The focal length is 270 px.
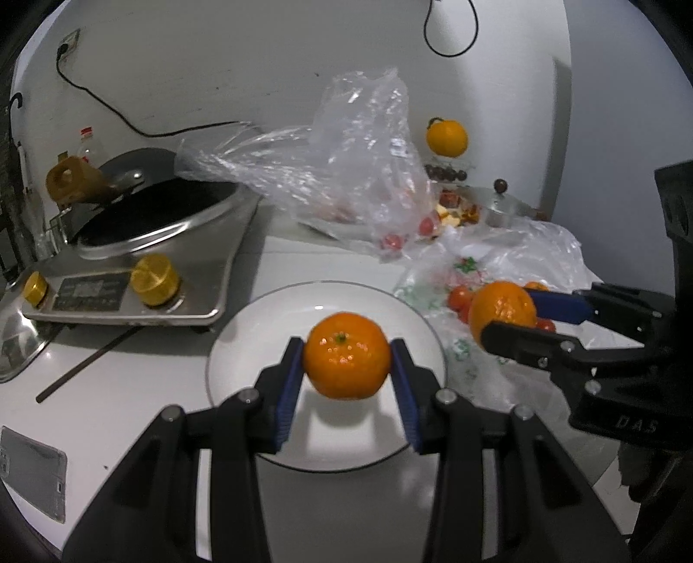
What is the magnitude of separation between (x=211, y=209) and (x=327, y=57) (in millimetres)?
472

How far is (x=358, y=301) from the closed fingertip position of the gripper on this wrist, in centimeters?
12.0

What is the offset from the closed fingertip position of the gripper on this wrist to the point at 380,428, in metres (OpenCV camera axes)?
(0.025, 0.066, 0.028)

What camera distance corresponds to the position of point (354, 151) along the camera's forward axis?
0.993ft

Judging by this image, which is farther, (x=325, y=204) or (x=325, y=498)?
(x=325, y=204)

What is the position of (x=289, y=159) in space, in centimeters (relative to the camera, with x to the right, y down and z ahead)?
(-8.8, -19.2, 38.8)

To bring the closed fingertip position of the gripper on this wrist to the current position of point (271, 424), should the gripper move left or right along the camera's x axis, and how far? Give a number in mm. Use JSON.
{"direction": "left", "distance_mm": 21}

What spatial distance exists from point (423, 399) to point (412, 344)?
0.137 meters

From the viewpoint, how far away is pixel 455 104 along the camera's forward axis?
556mm

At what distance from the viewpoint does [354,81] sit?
33.8 cm

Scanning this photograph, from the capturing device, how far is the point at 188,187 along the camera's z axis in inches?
12.34

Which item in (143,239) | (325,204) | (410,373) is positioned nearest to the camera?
(410,373)

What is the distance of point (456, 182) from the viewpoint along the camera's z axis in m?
0.552

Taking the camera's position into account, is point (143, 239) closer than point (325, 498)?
No

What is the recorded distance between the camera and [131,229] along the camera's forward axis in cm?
22.6

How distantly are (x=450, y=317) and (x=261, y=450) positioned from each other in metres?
0.237

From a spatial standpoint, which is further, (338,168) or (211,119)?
(211,119)

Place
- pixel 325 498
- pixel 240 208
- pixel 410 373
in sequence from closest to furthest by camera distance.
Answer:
pixel 410 373, pixel 325 498, pixel 240 208

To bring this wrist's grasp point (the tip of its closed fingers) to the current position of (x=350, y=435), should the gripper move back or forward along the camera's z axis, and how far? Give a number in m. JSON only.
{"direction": "forward", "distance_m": 0.025}

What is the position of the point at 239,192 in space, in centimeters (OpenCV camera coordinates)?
(-14.0, -11.7, 32.2)

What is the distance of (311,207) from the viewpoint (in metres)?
0.366

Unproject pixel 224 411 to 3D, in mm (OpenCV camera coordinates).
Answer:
(-36, 40, 67)

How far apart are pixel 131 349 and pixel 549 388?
419 mm

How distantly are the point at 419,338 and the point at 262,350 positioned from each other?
0.433 feet

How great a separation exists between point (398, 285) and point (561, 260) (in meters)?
0.248

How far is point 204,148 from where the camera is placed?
31.7 centimetres

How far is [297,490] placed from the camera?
12.7 centimetres
